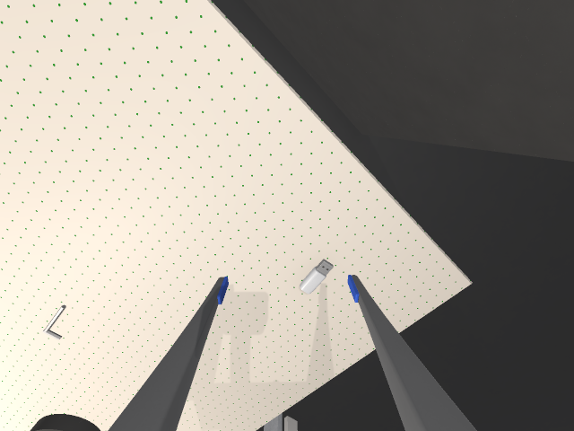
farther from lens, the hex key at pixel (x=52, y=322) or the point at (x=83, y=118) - the hex key at pixel (x=52, y=322)
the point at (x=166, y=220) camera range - 214 mm
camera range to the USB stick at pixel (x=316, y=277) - 227 mm
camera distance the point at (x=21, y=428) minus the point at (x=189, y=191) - 121 mm
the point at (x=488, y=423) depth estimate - 1712 mm
